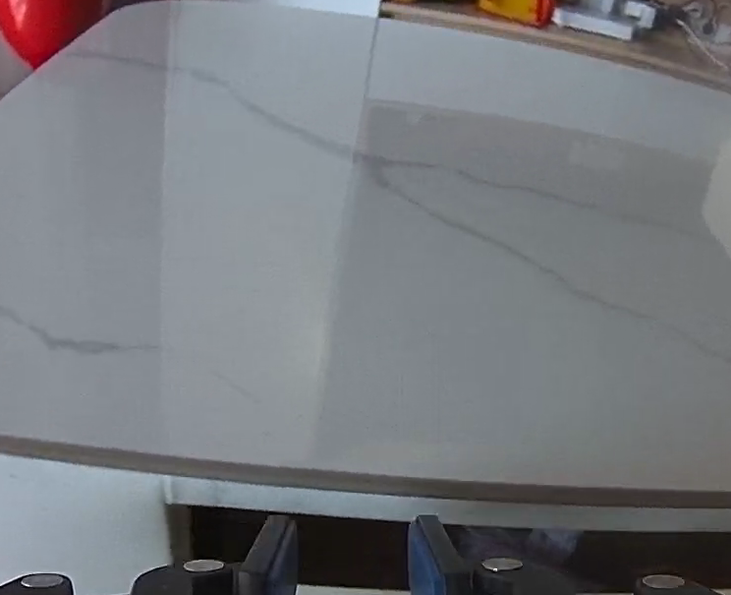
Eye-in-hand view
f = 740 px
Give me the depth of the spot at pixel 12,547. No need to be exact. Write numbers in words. Twenty-one centimetres
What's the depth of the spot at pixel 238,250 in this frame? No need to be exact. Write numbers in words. Twenty-eight centimetres
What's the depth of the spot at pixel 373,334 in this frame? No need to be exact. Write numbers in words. Twenty-five centimetres
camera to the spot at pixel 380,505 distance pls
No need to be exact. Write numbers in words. Twenty centimetres
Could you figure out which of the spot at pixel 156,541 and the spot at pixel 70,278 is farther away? The spot at pixel 70,278
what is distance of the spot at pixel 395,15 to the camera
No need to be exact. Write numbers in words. One hundred fifty centimetres
